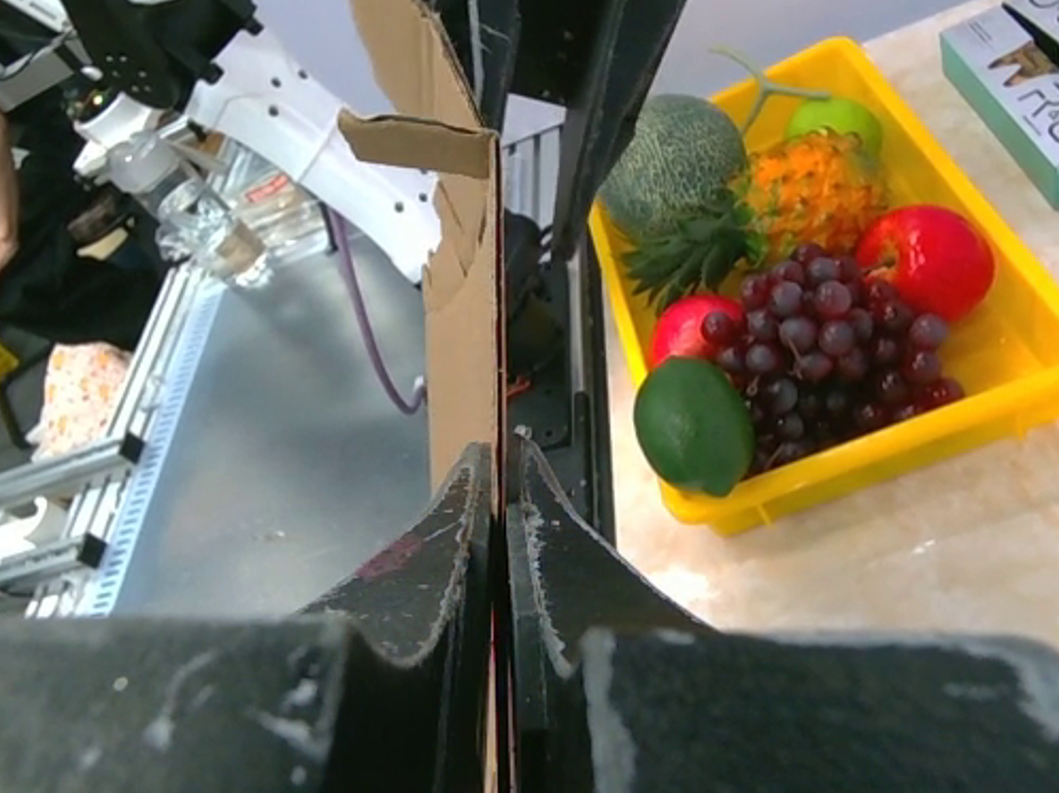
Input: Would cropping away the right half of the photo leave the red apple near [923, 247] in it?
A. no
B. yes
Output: A
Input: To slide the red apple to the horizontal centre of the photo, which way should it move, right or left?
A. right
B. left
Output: B
